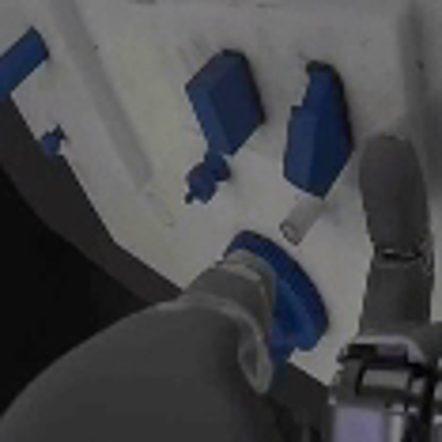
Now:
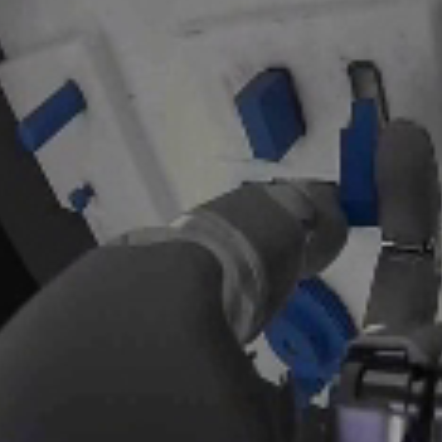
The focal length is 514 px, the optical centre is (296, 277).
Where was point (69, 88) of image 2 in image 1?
[32, 36]
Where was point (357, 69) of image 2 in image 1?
[315, 69]
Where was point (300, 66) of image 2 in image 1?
[257, 55]
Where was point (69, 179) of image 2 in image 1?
[42, 120]
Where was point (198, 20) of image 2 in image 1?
out of view
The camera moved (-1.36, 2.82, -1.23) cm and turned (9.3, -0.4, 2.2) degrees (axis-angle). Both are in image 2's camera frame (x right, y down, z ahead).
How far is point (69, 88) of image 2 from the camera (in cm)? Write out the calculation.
In image 1: (32, 36)
Lens distortion: too large to triangulate
Depth by eye ≈ 25.5 cm
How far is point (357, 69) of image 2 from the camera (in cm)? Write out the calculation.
In image 1: (315, 69)
Lens distortion: too large to triangulate
Depth by eye ≈ 15.2 cm
